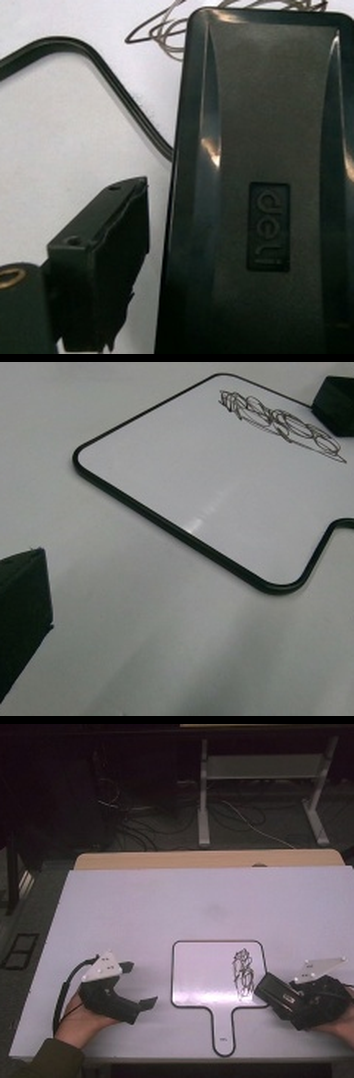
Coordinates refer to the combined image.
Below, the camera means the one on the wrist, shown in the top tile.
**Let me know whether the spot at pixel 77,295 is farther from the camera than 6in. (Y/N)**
N

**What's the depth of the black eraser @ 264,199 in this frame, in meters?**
0.075m or so.

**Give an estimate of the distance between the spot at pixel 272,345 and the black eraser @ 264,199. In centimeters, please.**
Approximately 2.9cm.

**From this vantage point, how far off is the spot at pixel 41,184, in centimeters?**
Close to 13.2cm.

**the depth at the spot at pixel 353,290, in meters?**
The camera is 0.068m from the spot at pixel 353,290.

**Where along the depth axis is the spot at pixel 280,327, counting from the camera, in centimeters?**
The spot at pixel 280,327 sits about 6.8cm away.

